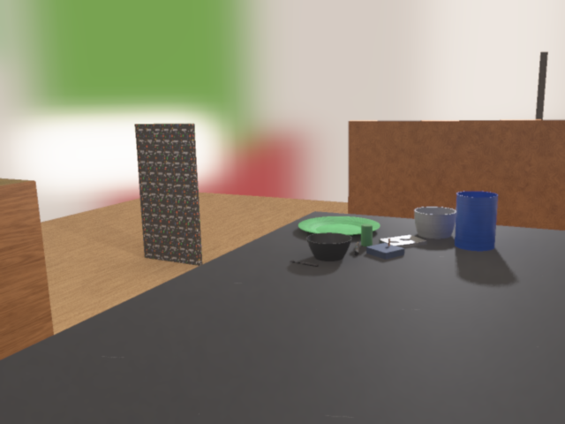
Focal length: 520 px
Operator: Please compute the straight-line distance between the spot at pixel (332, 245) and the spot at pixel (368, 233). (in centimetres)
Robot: 16.3
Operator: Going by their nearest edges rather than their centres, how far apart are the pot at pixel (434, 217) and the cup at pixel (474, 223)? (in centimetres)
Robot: 3.4
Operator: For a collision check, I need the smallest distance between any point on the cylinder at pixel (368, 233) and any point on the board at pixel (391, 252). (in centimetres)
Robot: 3.7
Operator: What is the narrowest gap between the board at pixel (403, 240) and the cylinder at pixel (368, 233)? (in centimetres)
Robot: 2.5
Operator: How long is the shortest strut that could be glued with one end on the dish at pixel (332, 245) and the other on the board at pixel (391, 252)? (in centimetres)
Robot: 4.7
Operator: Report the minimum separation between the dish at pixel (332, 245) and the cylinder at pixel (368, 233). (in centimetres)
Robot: 7.2
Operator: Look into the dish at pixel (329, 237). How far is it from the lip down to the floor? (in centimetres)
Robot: 4.0
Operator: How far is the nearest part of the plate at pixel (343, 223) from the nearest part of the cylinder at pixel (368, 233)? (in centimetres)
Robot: 3.8
